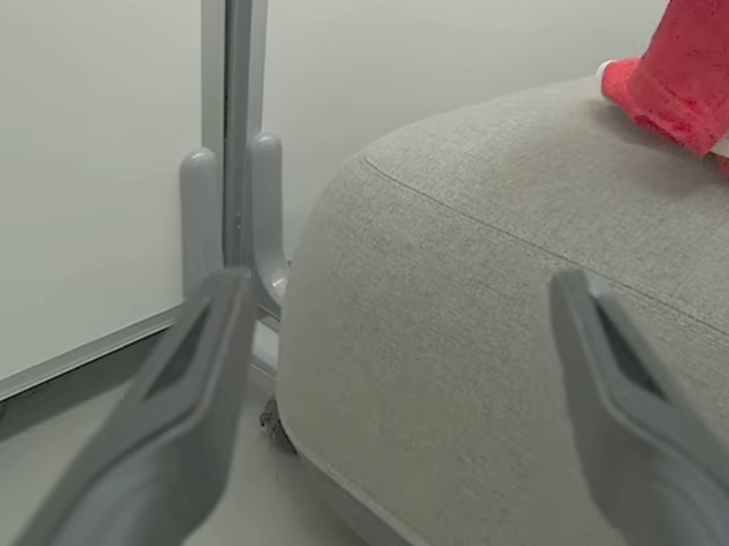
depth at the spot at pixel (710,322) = 35 cm.
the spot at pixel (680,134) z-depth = 43 cm.
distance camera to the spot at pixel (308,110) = 82 cm.
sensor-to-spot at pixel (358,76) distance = 84 cm.
